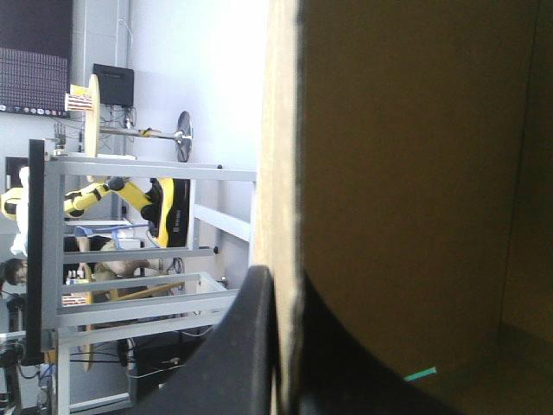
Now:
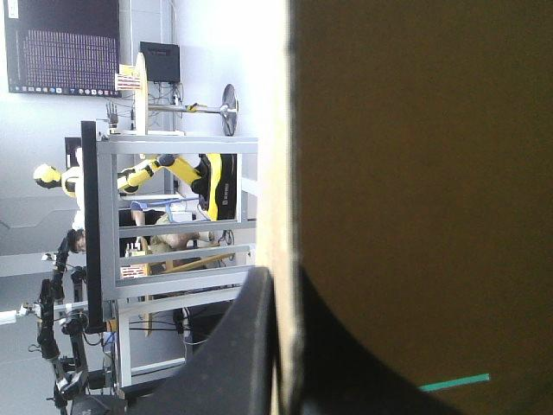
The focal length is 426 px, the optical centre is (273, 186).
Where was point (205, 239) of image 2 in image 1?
[153, 266]
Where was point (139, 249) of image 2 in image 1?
[82, 277]
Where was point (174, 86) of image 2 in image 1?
[127, 109]
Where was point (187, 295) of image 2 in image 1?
[133, 325]
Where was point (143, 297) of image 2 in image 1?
[85, 327]
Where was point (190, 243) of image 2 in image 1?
[137, 271]
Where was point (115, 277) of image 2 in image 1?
[56, 304]
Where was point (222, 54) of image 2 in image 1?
[178, 81]
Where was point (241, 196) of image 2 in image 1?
[193, 223]
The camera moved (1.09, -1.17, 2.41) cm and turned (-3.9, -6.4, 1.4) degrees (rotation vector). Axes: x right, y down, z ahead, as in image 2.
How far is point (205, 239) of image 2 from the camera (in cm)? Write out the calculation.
Match in image 1: (153, 266)
Lens distortion: small
Corrected for the turn = (153, 266) rotated by (3.9, 6.4, -1.4) degrees = (206, 237)
Disparity in y = 237 - 239 = -2 px, too small to triangulate
Depth by eye ≈ 389.0 cm
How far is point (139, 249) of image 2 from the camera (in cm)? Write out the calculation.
Match in image 1: (82, 277)
Lens distortion: small
Corrected for the turn = (82, 277) rotated by (3.9, 6.4, -1.4) degrees = (140, 248)
Disparity in x = 140 - 139 = 1 px, too small to triangulate
Depth by eye ≈ 374.4 cm
